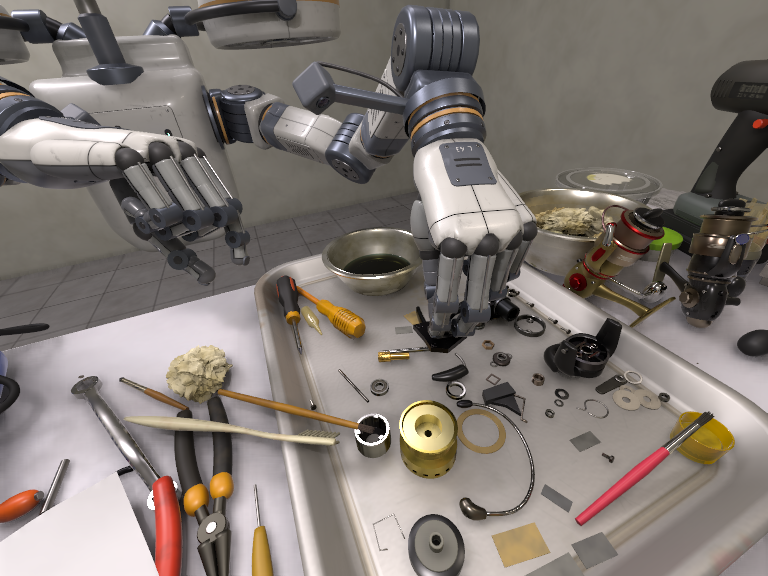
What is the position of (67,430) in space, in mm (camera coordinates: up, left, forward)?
(-126, 281, 290)

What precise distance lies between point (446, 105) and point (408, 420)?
230 mm

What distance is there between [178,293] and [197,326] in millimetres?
1739

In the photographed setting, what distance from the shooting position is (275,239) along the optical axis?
7.776ft

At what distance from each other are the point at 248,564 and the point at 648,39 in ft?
6.757

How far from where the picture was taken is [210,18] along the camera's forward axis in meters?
0.592

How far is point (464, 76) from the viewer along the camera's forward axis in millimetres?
258

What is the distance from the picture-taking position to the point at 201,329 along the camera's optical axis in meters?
0.393

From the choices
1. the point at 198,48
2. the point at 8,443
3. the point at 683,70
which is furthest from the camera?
the point at 198,48

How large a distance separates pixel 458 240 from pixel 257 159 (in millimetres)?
2544

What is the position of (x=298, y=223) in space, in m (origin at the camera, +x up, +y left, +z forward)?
(0.511, 0.677, 2.588)

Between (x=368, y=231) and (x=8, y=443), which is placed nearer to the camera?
(x=8, y=443)

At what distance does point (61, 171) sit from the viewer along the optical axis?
204mm

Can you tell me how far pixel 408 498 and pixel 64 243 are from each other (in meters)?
2.928

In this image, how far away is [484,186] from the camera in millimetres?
224

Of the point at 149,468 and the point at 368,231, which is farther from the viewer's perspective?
the point at 368,231

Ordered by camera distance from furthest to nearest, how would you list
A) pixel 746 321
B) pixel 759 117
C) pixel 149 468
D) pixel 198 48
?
1. pixel 198 48
2. pixel 759 117
3. pixel 746 321
4. pixel 149 468

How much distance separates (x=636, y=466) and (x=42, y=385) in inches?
20.96

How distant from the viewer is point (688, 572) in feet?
0.541

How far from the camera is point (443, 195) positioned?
0.723 feet

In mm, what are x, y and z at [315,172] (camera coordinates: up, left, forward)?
(914, 542, 2587)

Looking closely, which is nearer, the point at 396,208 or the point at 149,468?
the point at 149,468

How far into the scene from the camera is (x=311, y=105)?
9.80 inches
